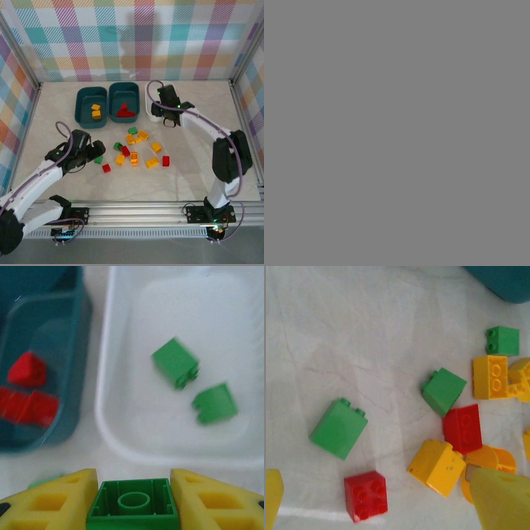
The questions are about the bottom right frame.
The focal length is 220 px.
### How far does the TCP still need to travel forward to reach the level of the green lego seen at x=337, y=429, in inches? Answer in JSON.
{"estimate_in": 2.9}

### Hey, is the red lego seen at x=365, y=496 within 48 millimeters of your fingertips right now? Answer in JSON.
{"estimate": false}

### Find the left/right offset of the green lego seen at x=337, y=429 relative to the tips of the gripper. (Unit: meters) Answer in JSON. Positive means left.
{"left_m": 0.029}

